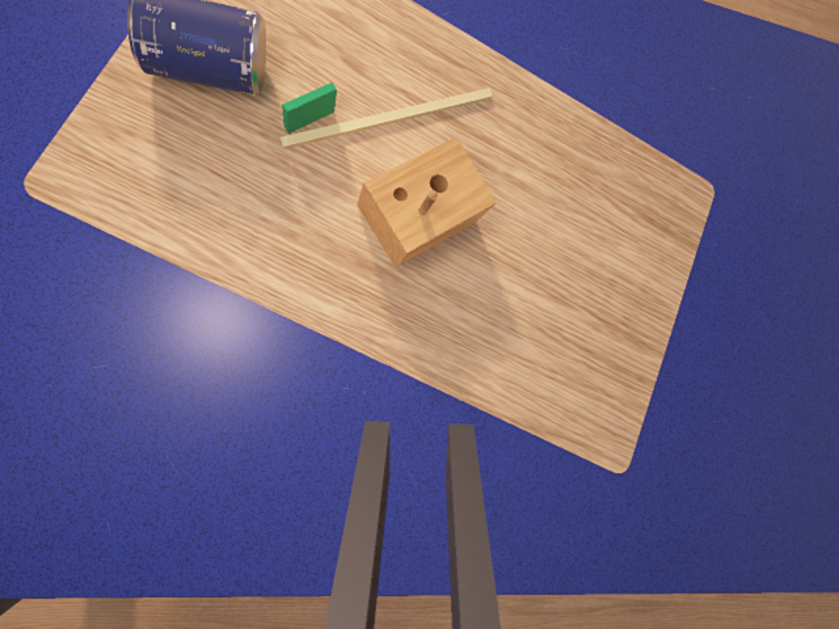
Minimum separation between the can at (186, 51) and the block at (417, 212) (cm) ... 14.4
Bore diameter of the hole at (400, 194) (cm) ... 1.4
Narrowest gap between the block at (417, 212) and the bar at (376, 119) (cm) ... 5.9
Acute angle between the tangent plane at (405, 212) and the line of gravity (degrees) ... 90
